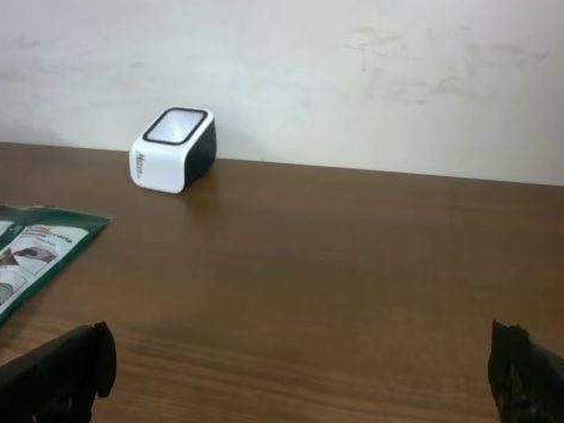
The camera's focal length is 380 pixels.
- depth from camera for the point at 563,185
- around 578 millimeters
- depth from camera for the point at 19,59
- around 639 millimeters
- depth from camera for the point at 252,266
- around 400 millimeters
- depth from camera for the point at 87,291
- around 364 millimeters
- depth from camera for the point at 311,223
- around 472 millimeters
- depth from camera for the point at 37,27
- around 607 millimeters
